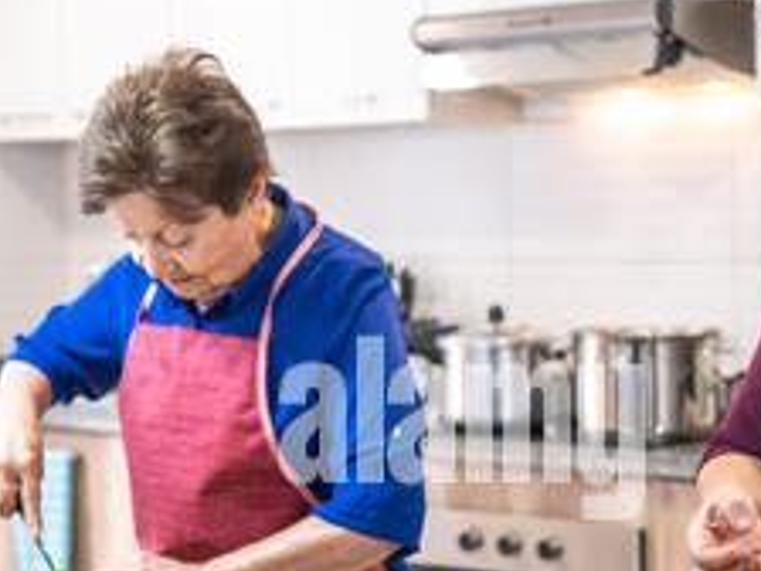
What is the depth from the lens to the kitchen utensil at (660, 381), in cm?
406.2
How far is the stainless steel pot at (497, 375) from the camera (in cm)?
428.1
